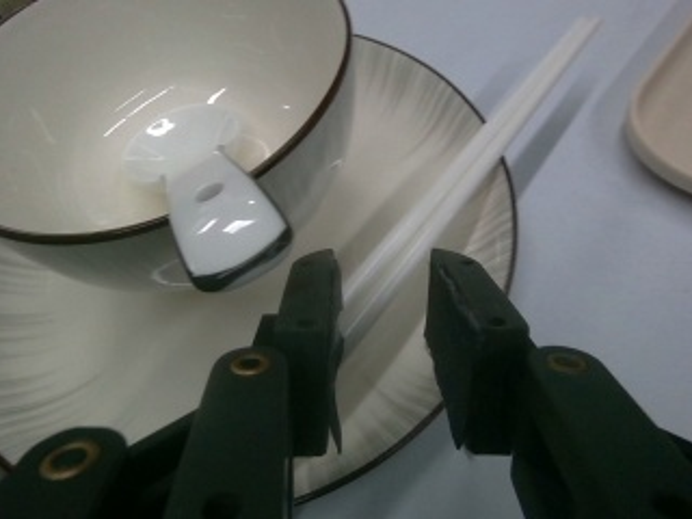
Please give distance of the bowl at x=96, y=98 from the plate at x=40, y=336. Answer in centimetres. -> ~8.2 cm
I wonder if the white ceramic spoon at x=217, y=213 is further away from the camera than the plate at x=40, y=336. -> no
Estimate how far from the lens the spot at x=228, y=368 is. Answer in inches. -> I'd estimate 2.7 in.
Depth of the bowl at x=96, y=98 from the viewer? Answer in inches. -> About 6.1 in from the camera.
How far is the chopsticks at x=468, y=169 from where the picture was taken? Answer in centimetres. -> It's 14.5 cm away.
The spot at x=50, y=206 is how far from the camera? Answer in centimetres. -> About 13.9 cm.
